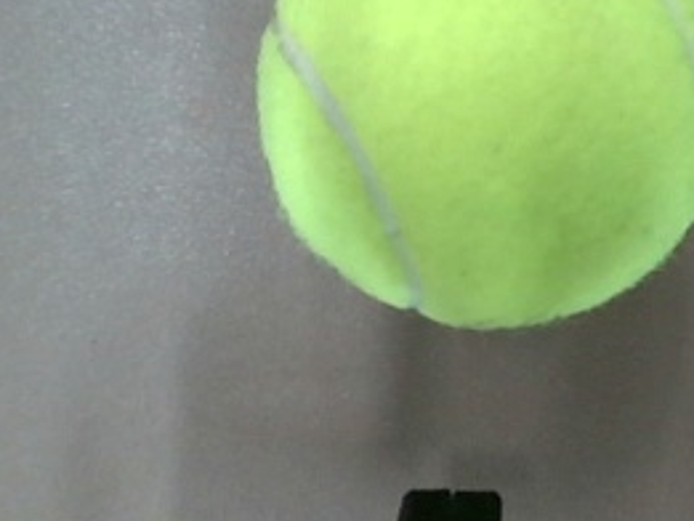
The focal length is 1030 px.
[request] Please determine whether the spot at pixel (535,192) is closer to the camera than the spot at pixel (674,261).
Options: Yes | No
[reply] Yes
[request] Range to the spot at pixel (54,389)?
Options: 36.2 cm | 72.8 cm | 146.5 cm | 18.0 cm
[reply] 18.0 cm
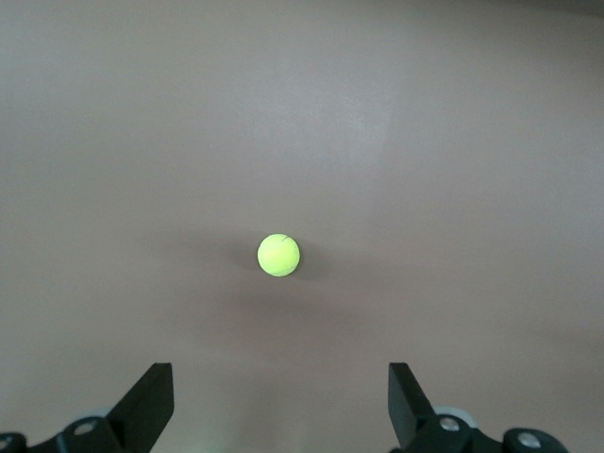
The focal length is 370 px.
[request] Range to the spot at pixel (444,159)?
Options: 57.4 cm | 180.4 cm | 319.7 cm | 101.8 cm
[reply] 57.4 cm
